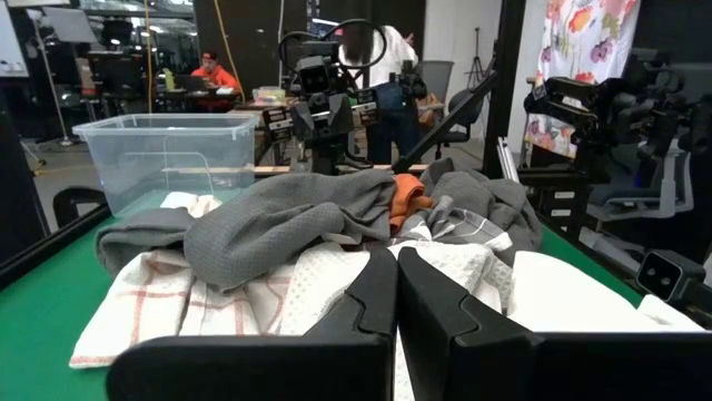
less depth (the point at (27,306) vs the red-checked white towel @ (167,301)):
the red-checked white towel @ (167,301)
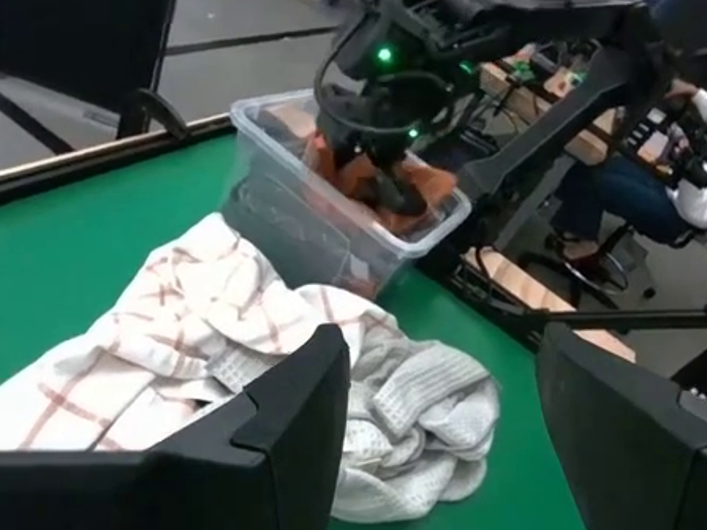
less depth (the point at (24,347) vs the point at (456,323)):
the point at (24,347)
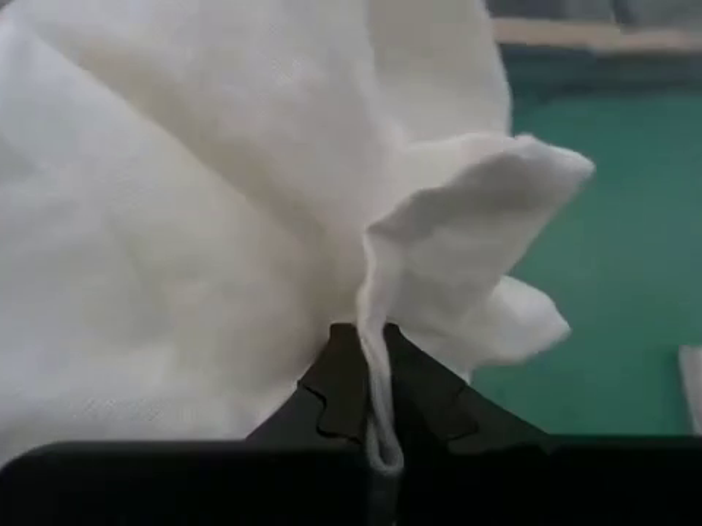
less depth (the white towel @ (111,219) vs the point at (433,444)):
the point at (433,444)
